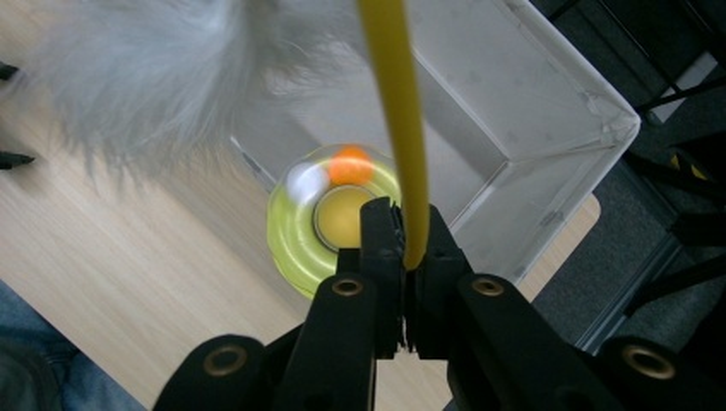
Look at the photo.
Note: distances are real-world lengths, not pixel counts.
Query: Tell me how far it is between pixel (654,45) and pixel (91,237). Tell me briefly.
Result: They're about 1.77 m apart.
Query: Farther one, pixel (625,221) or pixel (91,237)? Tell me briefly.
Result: The more distant is pixel (625,221).
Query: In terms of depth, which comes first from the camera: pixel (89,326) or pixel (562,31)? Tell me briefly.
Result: That's pixel (89,326).
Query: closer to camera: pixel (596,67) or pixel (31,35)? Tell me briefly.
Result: I'd say pixel (31,35).
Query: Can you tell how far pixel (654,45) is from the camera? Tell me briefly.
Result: 1.34 m or so.
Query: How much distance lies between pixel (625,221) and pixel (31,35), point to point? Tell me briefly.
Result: The distance is about 1.56 m.
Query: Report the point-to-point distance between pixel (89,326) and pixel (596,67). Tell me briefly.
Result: Approximately 1.57 m.
